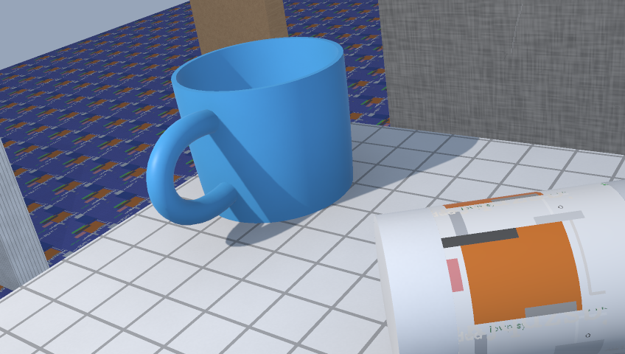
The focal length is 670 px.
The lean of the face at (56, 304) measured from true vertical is 90°.
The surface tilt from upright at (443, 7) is 0°.
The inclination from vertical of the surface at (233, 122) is 1°.
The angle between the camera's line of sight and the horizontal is 26°.
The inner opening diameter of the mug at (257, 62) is 7 cm.
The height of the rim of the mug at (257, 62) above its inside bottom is 6 cm.
